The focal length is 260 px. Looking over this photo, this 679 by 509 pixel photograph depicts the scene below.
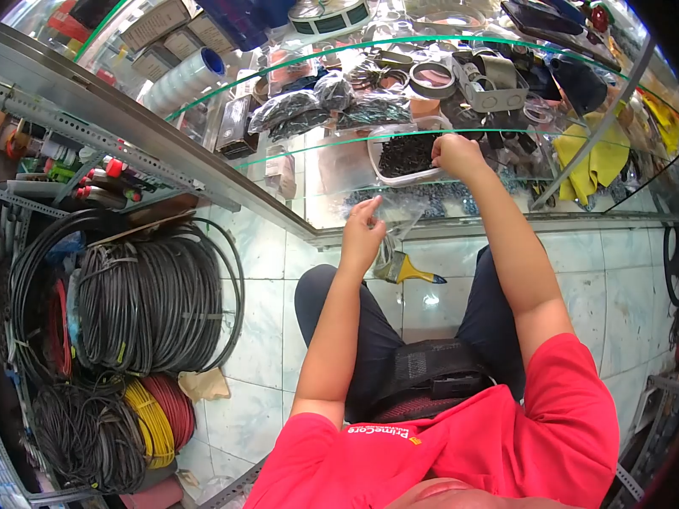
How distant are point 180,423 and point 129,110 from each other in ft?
4.013

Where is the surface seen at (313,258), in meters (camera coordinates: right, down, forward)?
(-0.089, 0.015, 0.894)

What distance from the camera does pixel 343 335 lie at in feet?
1.223

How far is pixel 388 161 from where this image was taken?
494mm

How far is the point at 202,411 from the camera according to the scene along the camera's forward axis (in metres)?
0.932

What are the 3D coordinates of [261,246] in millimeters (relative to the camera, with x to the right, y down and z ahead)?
(-302, -34, 983)

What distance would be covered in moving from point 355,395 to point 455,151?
0.437m

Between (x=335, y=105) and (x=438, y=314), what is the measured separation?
65.1cm

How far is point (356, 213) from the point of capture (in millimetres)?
424

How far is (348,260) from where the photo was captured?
15.21 inches

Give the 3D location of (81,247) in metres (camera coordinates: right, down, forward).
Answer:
(-1.194, -0.044, 0.767)

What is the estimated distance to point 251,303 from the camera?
94.8cm

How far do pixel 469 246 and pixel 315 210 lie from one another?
19.48 inches

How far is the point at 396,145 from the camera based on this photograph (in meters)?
0.490

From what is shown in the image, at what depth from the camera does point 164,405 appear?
31.72 inches

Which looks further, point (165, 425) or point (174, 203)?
point (174, 203)

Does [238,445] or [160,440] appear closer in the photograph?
[160,440]

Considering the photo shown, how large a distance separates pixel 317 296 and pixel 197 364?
0.824 meters

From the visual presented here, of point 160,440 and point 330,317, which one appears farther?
point 160,440

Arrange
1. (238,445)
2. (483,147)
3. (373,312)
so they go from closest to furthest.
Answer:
(373,312), (483,147), (238,445)

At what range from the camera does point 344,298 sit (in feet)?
1.245

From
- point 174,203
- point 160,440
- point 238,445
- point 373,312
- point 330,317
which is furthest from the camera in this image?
point 174,203

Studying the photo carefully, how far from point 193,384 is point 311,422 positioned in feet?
2.955
